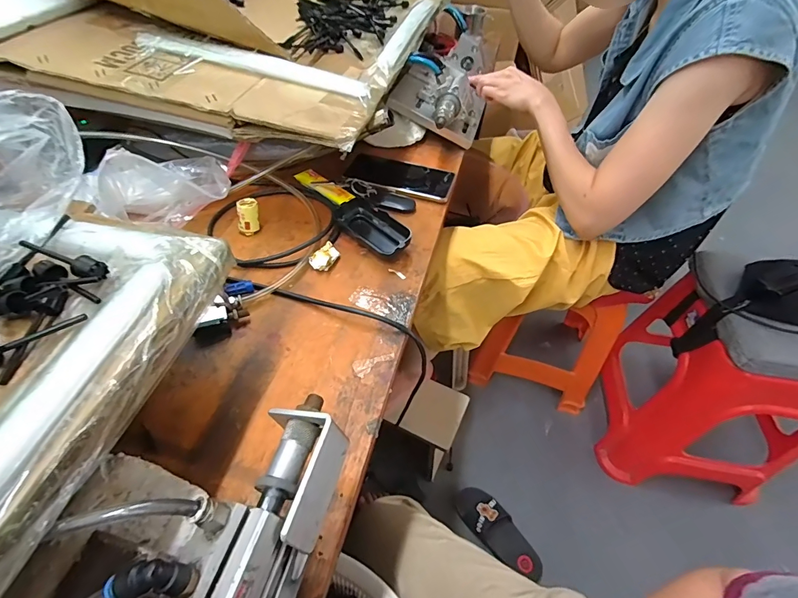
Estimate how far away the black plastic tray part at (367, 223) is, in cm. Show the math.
Opposite edges: (339, 205), (402, 249)
Physical span ≈ 10.2 cm
Span in pixels = √((402 − 339)² + (249 − 205)²) = 77 px
Focal length ≈ 390 px
Depth = focal length × physical span ÷ span in pixels = 390 × 10.2 ÷ 77 = 51.7 cm
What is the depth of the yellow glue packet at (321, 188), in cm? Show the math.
Opposite edges: (299, 172), (348, 202)
Physical span ≈ 8.2 cm
Span in pixels = √((348 − 299)² + (202 − 172)²) = 57 px
Depth = focal length × physical span ÷ span in pixels = 390 × 8.2 ÷ 57 = 56.1 cm
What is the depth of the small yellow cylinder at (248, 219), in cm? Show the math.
Opposite edges: (246, 197), (250, 236)
Physical span ≈ 5.0 cm
Span in pixels = √((250 − 246)² + (236 − 197)²) = 39 px
Depth = focal length × physical span ÷ span in pixels = 390 × 5.0 ÷ 39 = 50.0 cm
